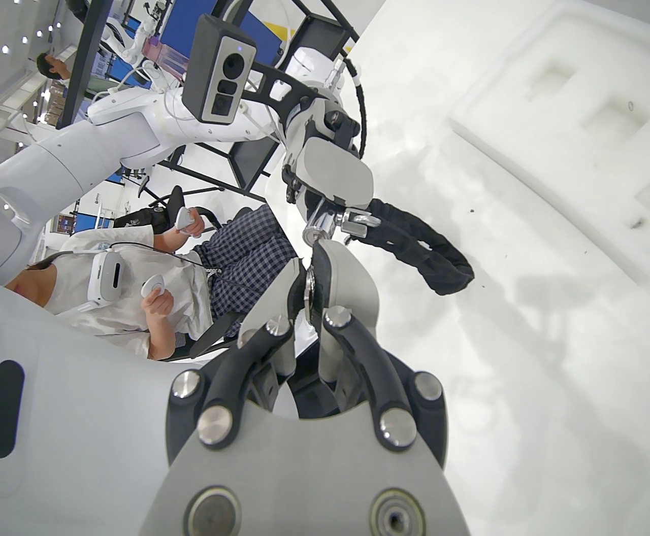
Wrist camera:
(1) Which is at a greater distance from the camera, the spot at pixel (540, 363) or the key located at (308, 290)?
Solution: The spot at pixel (540, 363) is the farther one.
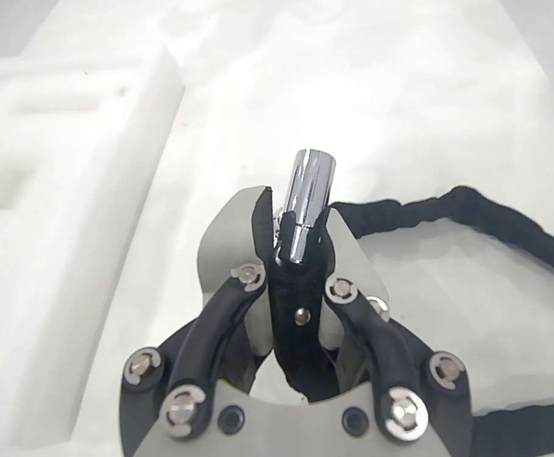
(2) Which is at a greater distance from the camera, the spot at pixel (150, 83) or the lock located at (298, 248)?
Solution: The spot at pixel (150, 83) is the farther one.
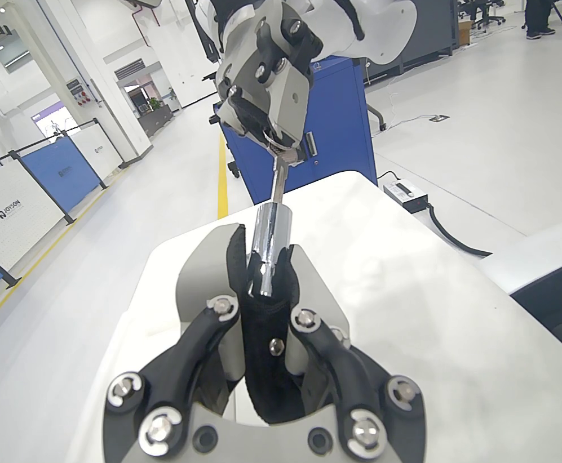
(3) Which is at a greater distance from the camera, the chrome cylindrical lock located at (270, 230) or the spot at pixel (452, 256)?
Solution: The spot at pixel (452, 256) is the farther one.
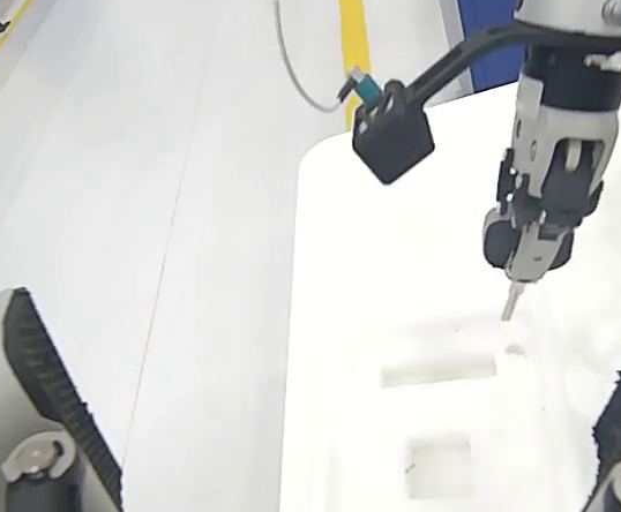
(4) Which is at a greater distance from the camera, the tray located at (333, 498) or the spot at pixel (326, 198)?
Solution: The spot at pixel (326, 198) is the farther one.
